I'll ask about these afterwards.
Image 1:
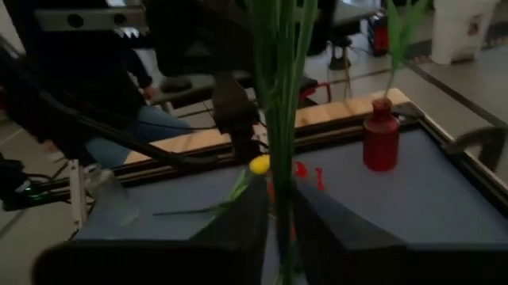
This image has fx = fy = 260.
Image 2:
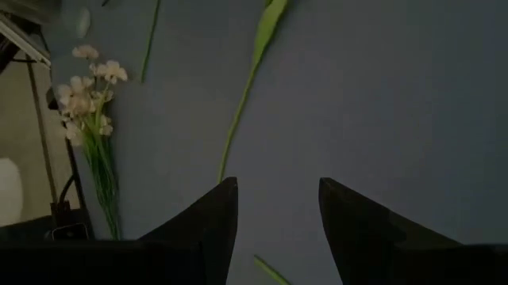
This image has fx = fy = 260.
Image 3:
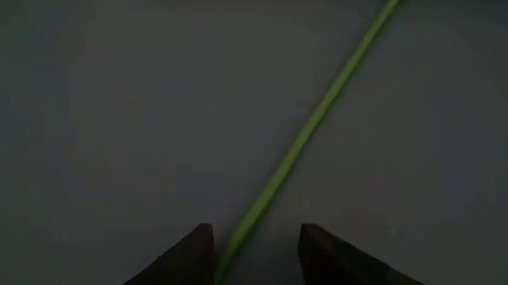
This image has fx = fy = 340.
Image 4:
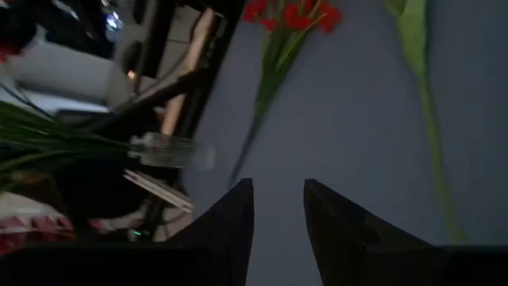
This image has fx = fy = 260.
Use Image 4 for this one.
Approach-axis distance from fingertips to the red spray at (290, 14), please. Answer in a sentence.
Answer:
For the fingertips to be even with the red spray at (290, 14), the arm must advance 25.2cm.
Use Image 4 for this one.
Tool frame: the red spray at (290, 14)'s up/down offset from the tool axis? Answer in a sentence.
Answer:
The up/down move of the end effector in its own frame that lines it up with the red spray at (290, 14) is 9.3cm up.
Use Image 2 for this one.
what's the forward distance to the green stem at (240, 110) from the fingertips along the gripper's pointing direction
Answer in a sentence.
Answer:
The axial distance from the jaws to the green stem at (240, 110) is 17.4cm.
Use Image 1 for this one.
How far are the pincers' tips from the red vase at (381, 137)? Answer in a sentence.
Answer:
The red vase at (381, 137) is located 37.1cm from the end effector's fingertips.
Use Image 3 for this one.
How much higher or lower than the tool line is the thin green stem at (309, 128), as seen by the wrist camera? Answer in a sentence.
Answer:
The up/down offset of the thin green stem at (309, 128) from the tool axis, in the tool frame, is 3.1cm up.
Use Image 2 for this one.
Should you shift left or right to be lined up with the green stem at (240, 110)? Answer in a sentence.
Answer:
The lateral correction needed for the green stem at (240, 110) is to the left.
